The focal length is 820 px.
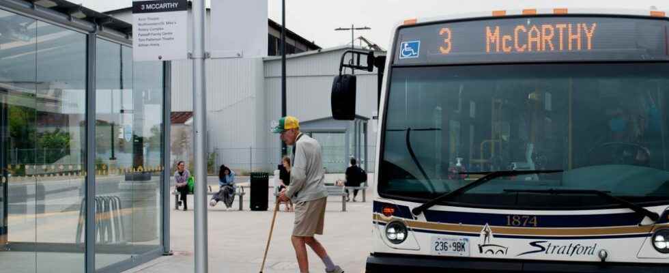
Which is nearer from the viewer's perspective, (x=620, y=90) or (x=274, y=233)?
(x=620, y=90)

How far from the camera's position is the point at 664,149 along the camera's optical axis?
583cm

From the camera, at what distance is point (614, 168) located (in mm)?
5844

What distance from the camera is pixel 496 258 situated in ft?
19.4

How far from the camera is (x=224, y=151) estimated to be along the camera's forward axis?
45.4 m

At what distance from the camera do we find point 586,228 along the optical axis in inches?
226

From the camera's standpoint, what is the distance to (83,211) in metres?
8.57

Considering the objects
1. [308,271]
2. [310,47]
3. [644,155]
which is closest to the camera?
[644,155]

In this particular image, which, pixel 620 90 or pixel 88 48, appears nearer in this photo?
pixel 620 90

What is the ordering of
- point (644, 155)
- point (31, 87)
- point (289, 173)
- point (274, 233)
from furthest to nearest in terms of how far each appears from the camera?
point (289, 173), point (274, 233), point (31, 87), point (644, 155)

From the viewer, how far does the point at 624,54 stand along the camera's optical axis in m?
6.01

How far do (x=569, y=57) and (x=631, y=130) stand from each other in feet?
2.28

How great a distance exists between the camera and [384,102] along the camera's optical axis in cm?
641

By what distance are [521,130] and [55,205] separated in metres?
4.72

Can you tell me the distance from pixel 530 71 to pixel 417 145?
1.00 m

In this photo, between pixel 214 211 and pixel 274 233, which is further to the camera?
pixel 214 211

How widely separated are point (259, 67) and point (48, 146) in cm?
3765

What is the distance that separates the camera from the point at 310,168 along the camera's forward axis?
842 cm

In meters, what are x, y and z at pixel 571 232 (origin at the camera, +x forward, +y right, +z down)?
(5.78, 1.66, 0.67)

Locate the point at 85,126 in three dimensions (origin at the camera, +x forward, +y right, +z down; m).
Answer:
(8.55, -2.58, -0.10)

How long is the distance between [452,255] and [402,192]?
598 millimetres

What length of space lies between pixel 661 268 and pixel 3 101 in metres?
5.96

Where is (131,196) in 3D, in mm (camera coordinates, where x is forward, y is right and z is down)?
(9773, -2406, 716)
